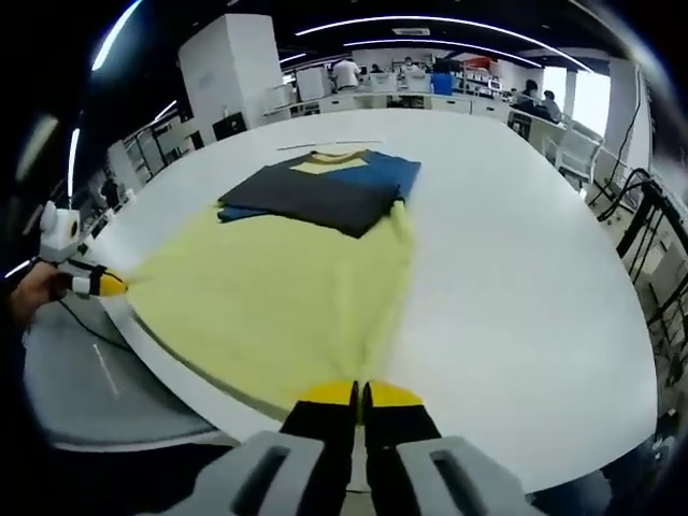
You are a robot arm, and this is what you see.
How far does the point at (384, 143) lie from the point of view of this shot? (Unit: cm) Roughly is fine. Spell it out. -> forty-three centimetres
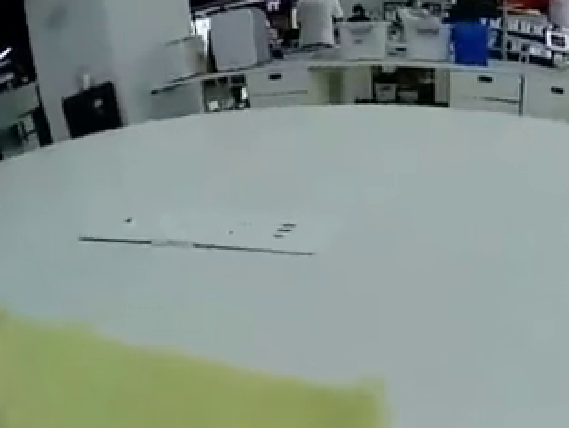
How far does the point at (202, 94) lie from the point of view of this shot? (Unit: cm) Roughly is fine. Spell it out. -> three hundred one centimetres
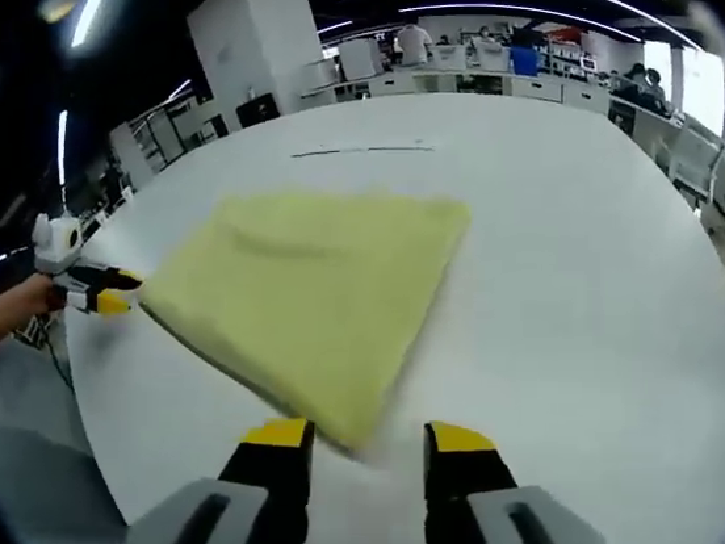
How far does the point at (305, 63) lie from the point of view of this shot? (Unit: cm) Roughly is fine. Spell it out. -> two hundred forty-eight centimetres
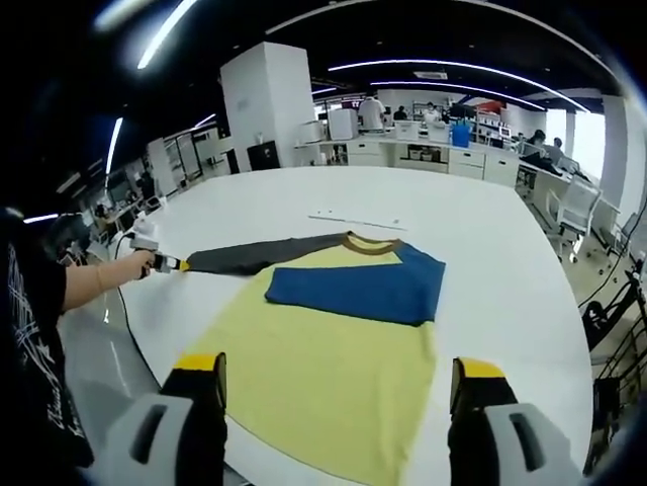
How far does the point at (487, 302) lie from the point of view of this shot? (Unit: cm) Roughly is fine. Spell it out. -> twenty-nine centimetres
